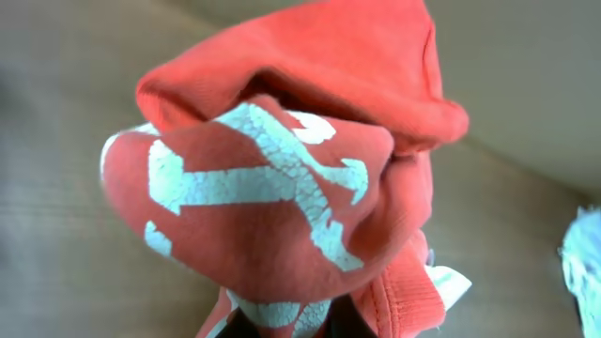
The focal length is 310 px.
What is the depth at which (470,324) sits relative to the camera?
36.5 centimetres

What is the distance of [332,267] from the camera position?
0.07 meters

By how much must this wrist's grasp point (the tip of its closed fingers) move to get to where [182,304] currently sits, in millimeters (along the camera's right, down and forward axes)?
(-78, 56, 106)

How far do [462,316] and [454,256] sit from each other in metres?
0.07

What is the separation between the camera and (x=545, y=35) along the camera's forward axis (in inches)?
9.79

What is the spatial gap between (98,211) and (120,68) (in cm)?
10.3

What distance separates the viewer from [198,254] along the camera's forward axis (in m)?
0.06

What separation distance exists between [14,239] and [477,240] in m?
0.48

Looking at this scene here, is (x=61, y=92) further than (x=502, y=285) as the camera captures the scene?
No

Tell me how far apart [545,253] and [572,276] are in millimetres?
91

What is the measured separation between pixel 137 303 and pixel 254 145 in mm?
179

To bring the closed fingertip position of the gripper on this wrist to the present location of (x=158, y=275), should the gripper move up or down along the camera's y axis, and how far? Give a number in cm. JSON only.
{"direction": "down", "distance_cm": 3.5}

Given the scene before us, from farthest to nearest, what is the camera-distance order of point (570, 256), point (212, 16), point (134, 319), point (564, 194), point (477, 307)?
point (564, 194)
point (570, 256)
point (477, 307)
point (212, 16)
point (134, 319)

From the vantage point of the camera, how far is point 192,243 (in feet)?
0.21

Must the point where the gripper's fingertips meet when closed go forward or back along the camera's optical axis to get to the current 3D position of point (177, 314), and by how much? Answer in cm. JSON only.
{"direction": "forward", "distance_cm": 10.3}

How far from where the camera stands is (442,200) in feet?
1.30

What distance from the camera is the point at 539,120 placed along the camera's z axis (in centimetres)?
39.5

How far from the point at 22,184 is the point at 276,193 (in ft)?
0.62

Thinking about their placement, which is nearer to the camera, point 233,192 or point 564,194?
point 233,192

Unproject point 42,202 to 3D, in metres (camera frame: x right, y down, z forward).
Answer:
(-0.150, 0.019, 0.175)

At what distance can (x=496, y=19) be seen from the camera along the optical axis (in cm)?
23.5

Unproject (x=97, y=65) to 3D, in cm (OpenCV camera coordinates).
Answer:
(-14.1, -7.2, 20.8)

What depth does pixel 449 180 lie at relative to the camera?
41.5cm

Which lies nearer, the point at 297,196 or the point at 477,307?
the point at 297,196

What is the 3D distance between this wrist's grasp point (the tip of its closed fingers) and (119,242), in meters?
0.15

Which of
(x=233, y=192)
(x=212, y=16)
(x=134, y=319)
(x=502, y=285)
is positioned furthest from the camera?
(x=502, y=285)

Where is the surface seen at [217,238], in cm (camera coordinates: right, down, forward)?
(-1.7, 1.4, 6.2)
